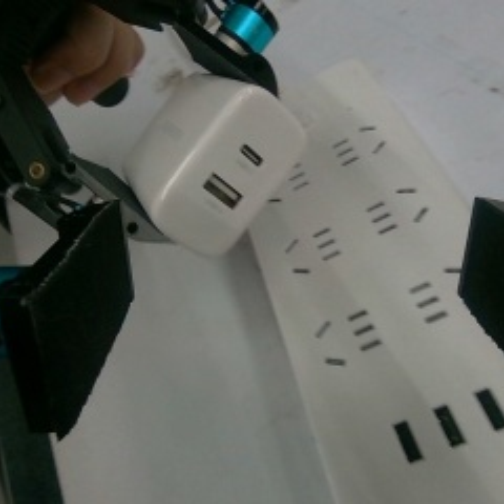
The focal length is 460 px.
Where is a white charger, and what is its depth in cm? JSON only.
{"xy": [215, 152], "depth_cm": 12.5}
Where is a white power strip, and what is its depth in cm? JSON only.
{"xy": [437, 431], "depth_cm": 14.5}
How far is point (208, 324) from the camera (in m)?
0.235
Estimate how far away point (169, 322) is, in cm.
24.6
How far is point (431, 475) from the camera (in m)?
0.139
